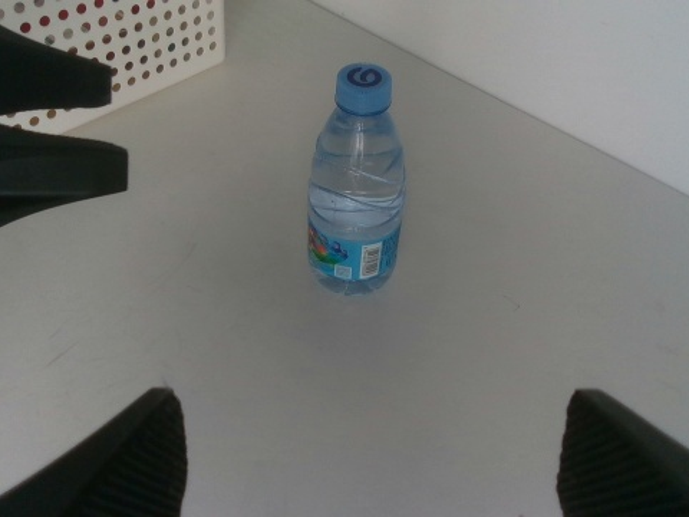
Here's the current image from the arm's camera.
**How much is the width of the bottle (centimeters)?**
About 6.0 centimeters, judging by the image.

